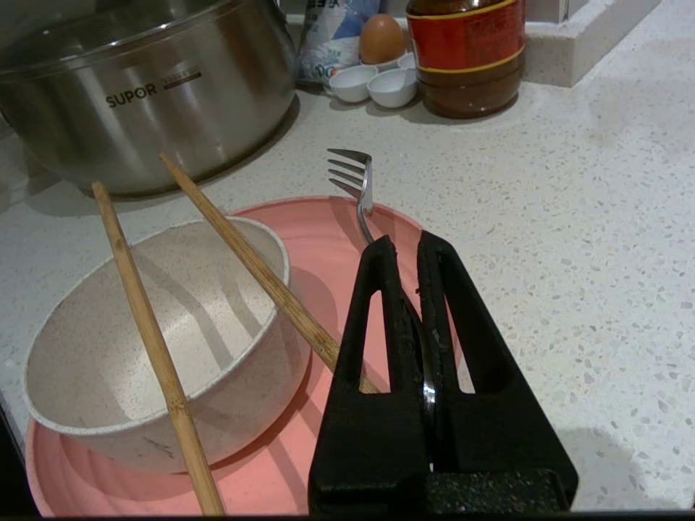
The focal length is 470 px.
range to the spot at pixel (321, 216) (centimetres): 28.5
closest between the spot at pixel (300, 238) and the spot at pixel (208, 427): spot at pixel (208, 427)
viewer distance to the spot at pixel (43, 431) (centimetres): 21.1
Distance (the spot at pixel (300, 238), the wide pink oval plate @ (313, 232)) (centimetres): 0.9
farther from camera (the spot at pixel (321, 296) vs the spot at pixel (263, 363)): spot at pixel (321, 296)
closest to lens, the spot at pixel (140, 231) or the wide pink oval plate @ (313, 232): wide pink oval plate @ (313, 232)
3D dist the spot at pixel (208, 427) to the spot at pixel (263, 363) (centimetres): 3.0
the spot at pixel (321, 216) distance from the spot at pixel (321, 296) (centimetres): 5.4
